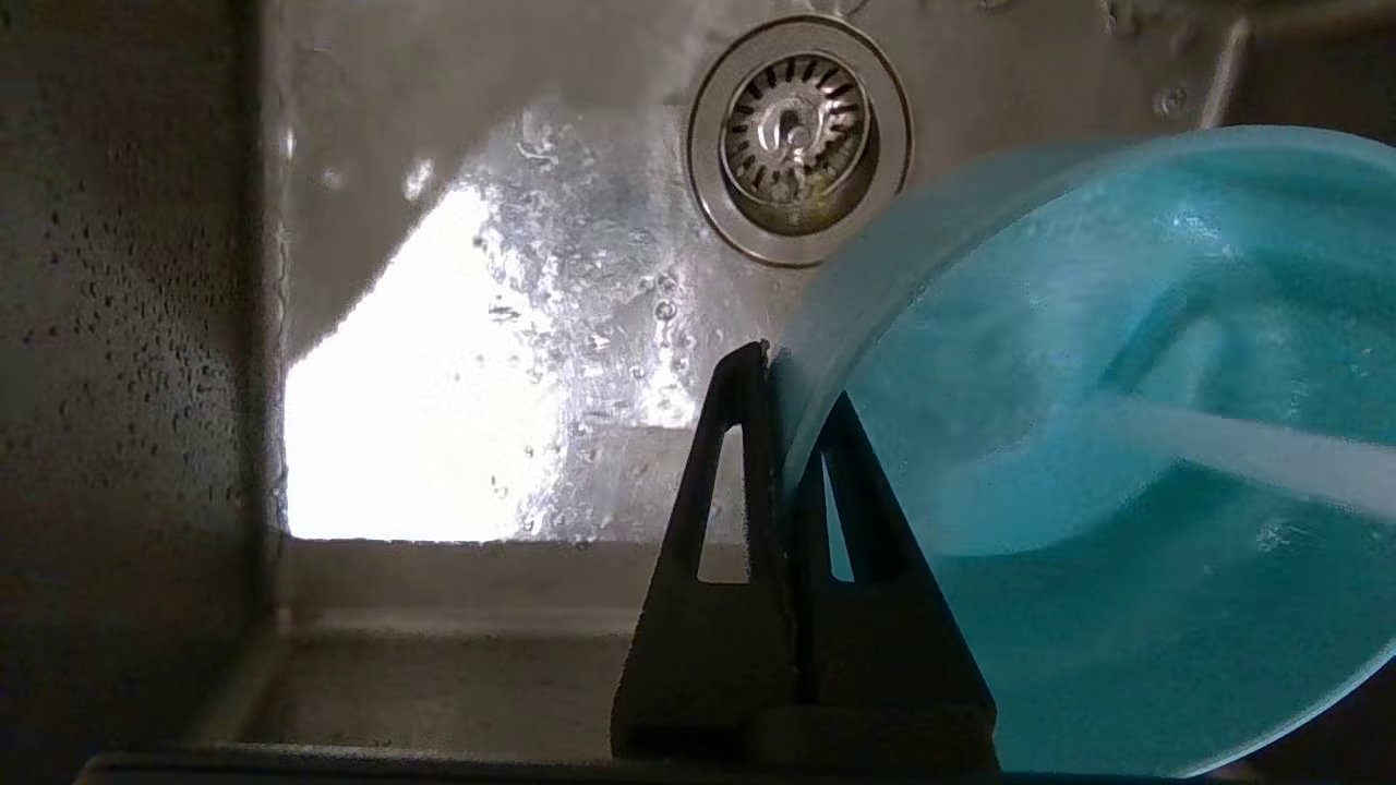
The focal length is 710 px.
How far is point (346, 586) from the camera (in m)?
0.338
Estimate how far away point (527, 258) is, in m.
0.324
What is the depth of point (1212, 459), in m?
0.160
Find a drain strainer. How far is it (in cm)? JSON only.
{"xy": [797, 121], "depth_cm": 33.8}
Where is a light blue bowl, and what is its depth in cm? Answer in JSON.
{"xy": [1184, 254], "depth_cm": 14.4}
